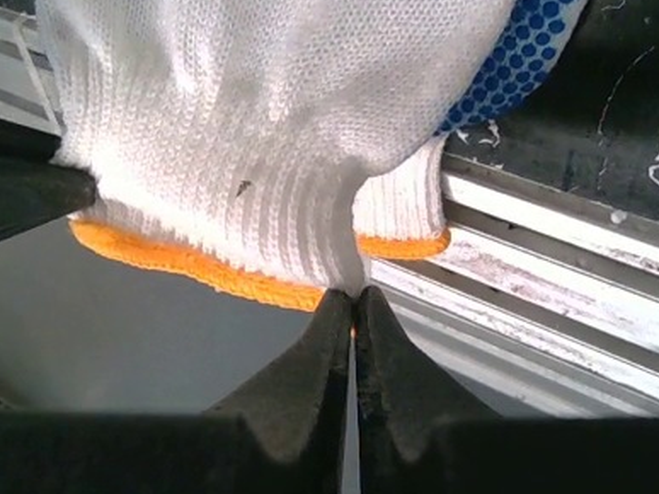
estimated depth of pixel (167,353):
40 centimetres.
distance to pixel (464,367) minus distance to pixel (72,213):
7 centimetres.
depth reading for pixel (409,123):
14 centimetres.
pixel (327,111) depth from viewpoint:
14 centimetres.
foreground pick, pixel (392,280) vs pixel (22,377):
Pixel (392,280).
